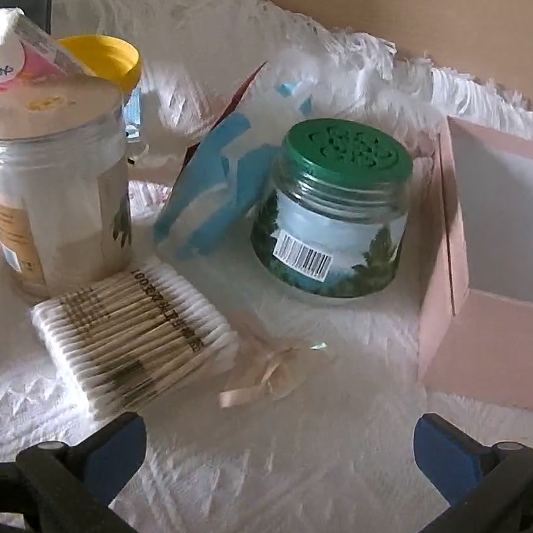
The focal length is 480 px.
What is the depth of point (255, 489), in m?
0.18
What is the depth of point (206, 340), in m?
0.21
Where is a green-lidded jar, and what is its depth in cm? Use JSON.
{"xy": [336, 212], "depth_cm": 21.6}
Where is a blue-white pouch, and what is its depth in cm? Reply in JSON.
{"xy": [220, 187], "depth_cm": 23.5}
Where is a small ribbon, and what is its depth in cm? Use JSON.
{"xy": [265, 380], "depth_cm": 20.8}
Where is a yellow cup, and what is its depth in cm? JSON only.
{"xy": [107, 55], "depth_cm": 26.1}
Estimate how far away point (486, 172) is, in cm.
33.0
